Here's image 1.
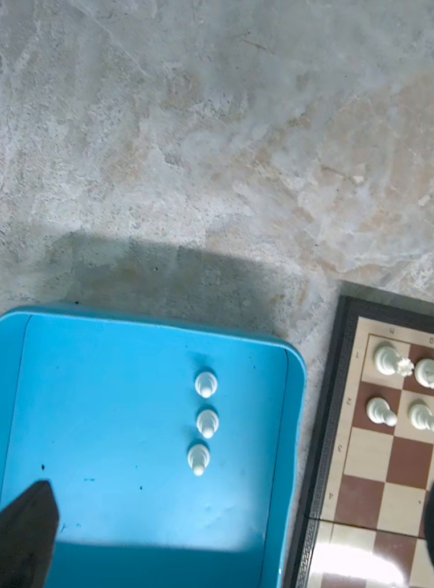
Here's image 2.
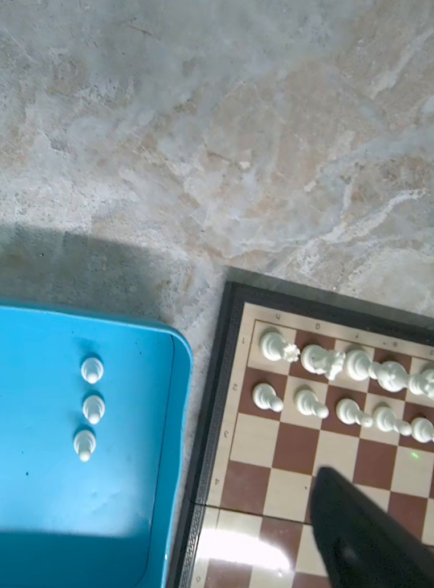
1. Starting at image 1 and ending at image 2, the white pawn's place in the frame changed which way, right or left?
left
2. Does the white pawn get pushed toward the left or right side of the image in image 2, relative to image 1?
left
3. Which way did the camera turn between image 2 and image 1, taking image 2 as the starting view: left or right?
left
